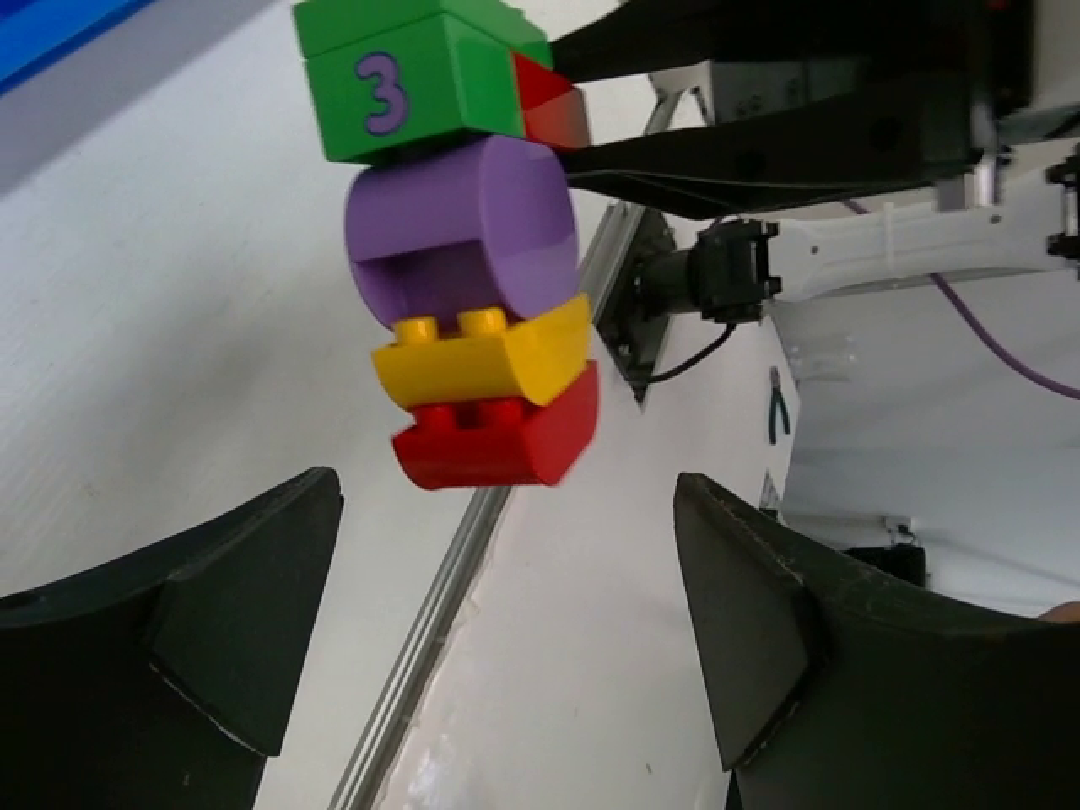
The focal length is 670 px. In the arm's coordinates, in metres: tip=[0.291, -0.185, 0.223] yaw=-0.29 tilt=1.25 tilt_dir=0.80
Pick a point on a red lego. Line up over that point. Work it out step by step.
Red lego: at (493, 442)
Spot straight below the gripper: (503, 486)
Error right in the picture ≈ -0.010 m
Error up in the picture ≈ 0.009 m
Picture right, in the arm's axes = (cos(yaw), sin(yaw)) = (cos(-0.29), sin(-0.29)) = (0.958, -0.286)
Picture up, in the arm's axes = (-sin(yaw), cos(yaw)) = (0.286, 0.958)
Move = error right × picture right + error up × picture up = -0.010 × (0.958, -0.286) + 0.009 × (0.286, 0.958) = (-0.007, 0.011) m
New position = tip + move = (0.291, -0.185) + (-0.007, 0.011) = (0.284, -0.174) m
Length of the move = √((-0.007)² + 0.011²) = 0.013 m
Already lined up (within 0.02 m)? 0.013 < 0.02, so yes
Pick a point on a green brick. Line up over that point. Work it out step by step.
Green brick: at (456, 71)
Spot straight below the gripper: (503, 486)
Error right in the picture ≈ -0.035 m
Error up in the picture ≈ 0.075 m
Picture right, in the arm's axes = (cos(yaw), sin(yaw)) = (cos(-0.29), sin(-0.29)) = (0.958, -0.286)
Picture up, in the arm's axes = (-sin(yaw), cos(yaw)) = (0.286, 0.958)
Move = error right × picture right + error up × picture up = -0.035 × (0.958, -0.286) + 0.075 × (0.286, 0.958) = (-0.012, 0.082) m
New position = tip + move = (0.291, -0.185) + (-0.012, 0.082) = (0.279, -0.103) m
Length of the move = √((-0.012)² + 0.082²) = 0.083 m
Already lined up (within 0.02 m)? 0.083 ≥ 0.02, so no
